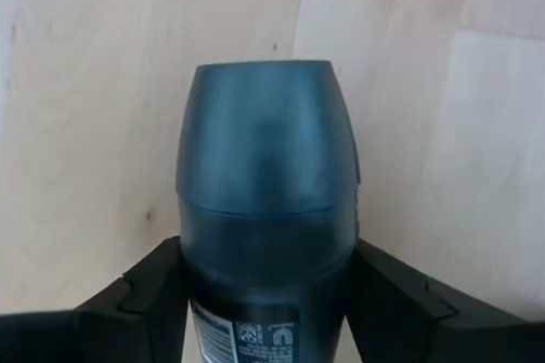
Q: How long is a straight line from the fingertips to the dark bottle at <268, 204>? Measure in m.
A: 0.042 metres
